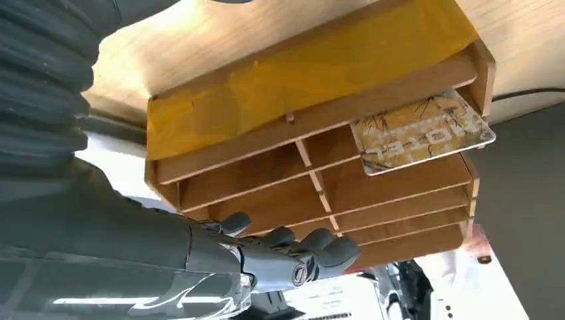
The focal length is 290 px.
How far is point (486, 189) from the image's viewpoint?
334mm

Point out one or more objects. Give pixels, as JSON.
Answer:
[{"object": "wooden rack", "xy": [320, 173]}, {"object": "card", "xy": [422, 135]}]
